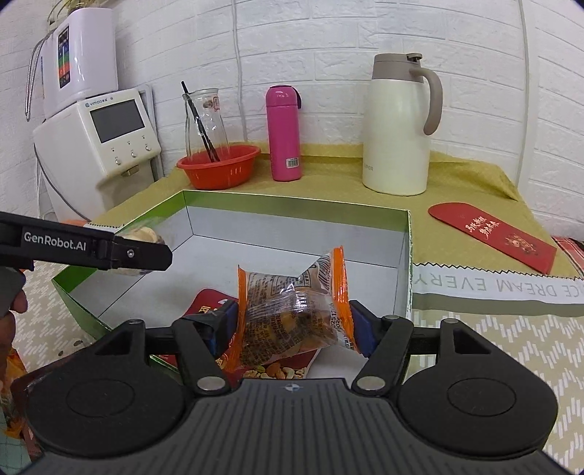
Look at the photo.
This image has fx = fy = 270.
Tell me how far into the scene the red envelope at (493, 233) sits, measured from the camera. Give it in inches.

About 12.5 in.

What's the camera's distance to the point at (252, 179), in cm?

About 58.0 cm.

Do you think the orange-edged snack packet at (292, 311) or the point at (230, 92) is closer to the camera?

The orange-edged snack packet at (292, 311).

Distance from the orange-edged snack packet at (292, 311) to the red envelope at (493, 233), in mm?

About 357 mm.

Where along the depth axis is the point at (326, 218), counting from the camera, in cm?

About 27.4 cm.

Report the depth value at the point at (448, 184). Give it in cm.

About 49.6 cm.

